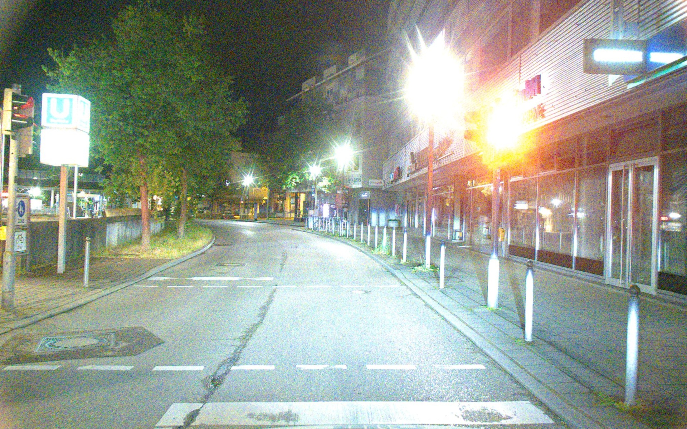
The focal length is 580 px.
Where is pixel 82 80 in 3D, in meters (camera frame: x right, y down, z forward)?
(-7.29, -3.40, 15.81)

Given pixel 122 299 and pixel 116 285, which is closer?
pixel 122 299

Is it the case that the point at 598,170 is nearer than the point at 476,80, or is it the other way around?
the point at 598,170

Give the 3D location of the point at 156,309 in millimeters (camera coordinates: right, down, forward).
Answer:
(-2988, 1457, 8965)

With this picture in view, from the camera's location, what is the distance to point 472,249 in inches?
874

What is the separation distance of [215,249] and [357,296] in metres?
13.1

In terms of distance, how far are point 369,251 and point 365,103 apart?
1248 inches

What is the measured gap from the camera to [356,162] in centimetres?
5505

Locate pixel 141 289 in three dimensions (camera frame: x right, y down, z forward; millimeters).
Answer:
(-4042, 1453, 11224)

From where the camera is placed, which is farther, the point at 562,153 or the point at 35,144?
the point at 562,153

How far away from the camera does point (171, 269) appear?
1483 cm

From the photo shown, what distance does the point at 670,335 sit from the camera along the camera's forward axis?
7.04m

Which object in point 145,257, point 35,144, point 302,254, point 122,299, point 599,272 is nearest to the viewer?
point 35,144

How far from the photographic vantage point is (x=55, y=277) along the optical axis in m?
12.4

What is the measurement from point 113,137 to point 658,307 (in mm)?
14640

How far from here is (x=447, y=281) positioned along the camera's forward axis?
12.1 m

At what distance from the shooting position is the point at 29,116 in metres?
8.78

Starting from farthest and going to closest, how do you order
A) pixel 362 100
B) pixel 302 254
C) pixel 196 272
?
pixel 362 100, pixel 302 254, pixel 196 272

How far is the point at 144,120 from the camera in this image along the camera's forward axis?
57.2ft

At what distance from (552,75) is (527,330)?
21.7ft

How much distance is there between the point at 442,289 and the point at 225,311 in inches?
169

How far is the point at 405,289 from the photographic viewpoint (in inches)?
449

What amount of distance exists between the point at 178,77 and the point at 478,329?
1228cm
